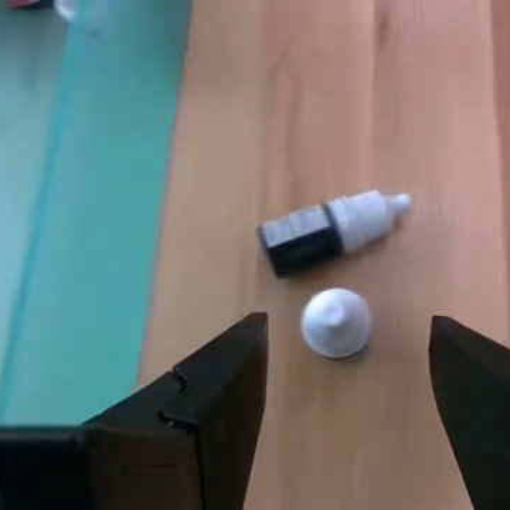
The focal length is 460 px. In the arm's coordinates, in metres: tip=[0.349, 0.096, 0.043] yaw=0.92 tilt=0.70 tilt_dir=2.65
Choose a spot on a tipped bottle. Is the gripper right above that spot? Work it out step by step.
Tipped bottle: pixel (332, 234)
Where the gripper would land: (363, 358)
Error right in the picture ≈ -0.007 m
Error up in the picture ≈ 0.035 m
Picture right, in the arm's axes = (cos(yaw), sin(yaw)) = (cos(0.92), sin(0.92)) = (0.606, 0.796)
Picture up, in the arm's axes = (-sin(yaw), cos(yaw)) = (-0.796, 0.606)
Move = error right × picture right + error up × picture up = -0.007 × (0.606, 0.796) + 0.035 × (-0.796, 0.606) = (-0.032, 0.016) m
New position = tip + move = (0.349, 0.096) + (-0.032, 0.016) = (0.317, 0.112) m
Distance to move = √((-0.032)² + 0.016²) = 0.036 m
Lined up (within 0.02 m)? 0.036 ≥ 0.02, so no
